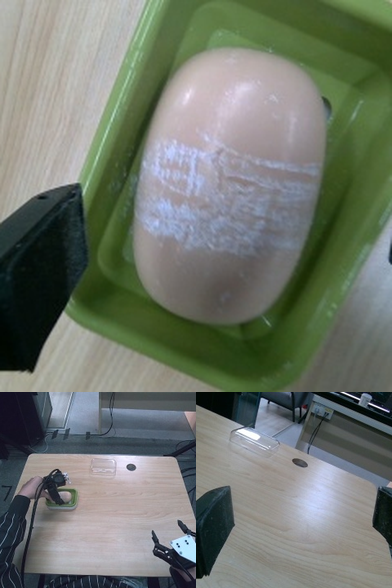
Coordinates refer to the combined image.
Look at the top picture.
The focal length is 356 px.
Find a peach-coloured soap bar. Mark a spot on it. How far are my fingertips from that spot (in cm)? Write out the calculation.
Where the fingertips would meet: at (234, 202), depth: about 11.2 cm
Peach-coloured soap bar: at (232, 188), depth: about 10.2 cm
Forward = object depth - fingertip depth = 10.2 - 11.2 = -1.0 cm
Right of the fingertips: about -0.1 cm
Down from the fingertips: about -0.4 cm
Straight-line distance = sqrt(forward^2 + right^2 + down^2) = sqrt((-1.0)^2 + (-0.1)^2 + (-0.4)^2) = 1.1 cm
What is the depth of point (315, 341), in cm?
11.5
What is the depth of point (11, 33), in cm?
13.8
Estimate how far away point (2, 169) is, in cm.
14.8
